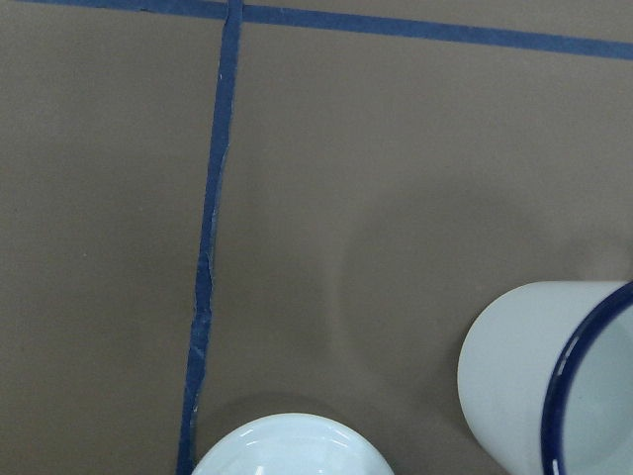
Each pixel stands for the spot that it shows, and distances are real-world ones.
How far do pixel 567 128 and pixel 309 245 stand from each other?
15.2 centimetres

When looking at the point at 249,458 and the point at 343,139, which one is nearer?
the point at 249,458

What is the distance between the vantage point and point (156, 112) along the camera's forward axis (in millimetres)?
239

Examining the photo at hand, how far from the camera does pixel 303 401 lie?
0.23m

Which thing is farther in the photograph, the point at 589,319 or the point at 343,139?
the point at 343,139

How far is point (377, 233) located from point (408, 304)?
40 millimetres

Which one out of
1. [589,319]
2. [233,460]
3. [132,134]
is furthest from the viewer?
[132,134]

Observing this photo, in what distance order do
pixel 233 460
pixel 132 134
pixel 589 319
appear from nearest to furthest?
pixel 589 319, pixel 233 460, pixel 132 134

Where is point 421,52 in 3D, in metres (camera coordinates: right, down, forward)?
(0.056, -0.100, 0.246)

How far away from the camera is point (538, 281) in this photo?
0.24 meters

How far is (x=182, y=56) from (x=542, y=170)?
0.20m

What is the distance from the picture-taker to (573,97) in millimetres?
246

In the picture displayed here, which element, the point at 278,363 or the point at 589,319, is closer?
the point at 589,319

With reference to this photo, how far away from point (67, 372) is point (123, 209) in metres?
0.09

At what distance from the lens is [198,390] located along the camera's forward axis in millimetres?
229

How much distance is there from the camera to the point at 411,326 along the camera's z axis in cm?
23.5

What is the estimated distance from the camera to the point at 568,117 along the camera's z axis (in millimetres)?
245

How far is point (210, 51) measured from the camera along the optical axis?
24.2cm

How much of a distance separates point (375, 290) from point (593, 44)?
0.18 m

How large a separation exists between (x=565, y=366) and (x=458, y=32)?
0.19 metres

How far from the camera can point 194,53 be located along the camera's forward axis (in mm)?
242

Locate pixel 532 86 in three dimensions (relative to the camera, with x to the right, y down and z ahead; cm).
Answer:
(11.6, -8.2, 24.6)

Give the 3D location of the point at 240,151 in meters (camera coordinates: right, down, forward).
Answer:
(-0.039, -0.046, 0.239)
